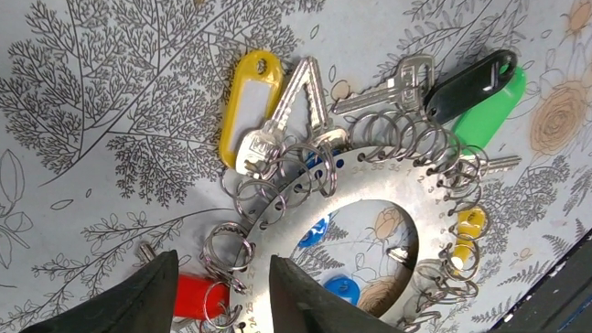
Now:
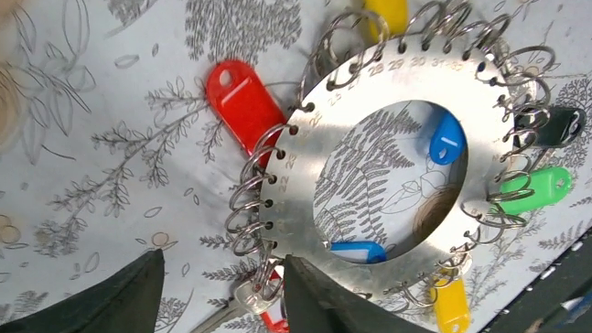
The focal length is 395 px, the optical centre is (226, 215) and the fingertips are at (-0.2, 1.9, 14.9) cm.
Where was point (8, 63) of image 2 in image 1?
out of view
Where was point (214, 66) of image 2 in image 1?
[145, 201]
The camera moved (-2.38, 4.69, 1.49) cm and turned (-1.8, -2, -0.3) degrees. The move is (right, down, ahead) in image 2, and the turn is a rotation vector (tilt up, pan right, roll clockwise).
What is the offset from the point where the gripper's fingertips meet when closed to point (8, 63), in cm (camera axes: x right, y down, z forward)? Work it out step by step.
In image 1: out of view, so can't triangulate
Estimated depth: about 13.4 cm
Right of the camera = (x - centre x) * depth / focal length = (8 - 226) * 13.4 / 395 = -7.4 cm
Down from the camera = (y - centre y) * depth / focal length = (63 - 215) * 13.4 / 395 = -5.2 cm
Offset = (right, down, depth) - fingertips = (-7.4, -5.2, 13.4) - (-0.2, 1.9, 14.9) = (-7.2, -7.1, -1.5) cm
Between the fingers? no
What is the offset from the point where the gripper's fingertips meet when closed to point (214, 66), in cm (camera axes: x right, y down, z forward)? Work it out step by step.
In image 1: (145, 201)
Lens distortion: small
With the camera's turn undone = (145, 201) rotated by (1.8, 2, 0.3) degrees = (159, 188)
Shift in y = 188 - 66 = 122 px
Pixels from centre = 188 - 215 = -27 px
Depth = (focal length * move down - pixels from centre * move ahead) / shift = (395 * 4.69 - (-27) * 1.49) / 122 = (1852.55 - (-40.23)) / 122 = 1892.78 / 122 = 15.5 cm
Right of the camera = (x - centre x) * depth / focal length = (214 - 226) * 15.5 / 395 = -0.5 cm
Down from the camera = (y - centre y) * depth / focal length = (66 - 215) * 15.5 / 395 = -5.8 cm
Offset = (right, down, depth) - fingertips = (-0.5, -5.8, 15.5) - (-0.2, 1.9, 14.9) = (-0.3, -7.7, 0.6) cm
Between the fingers? no
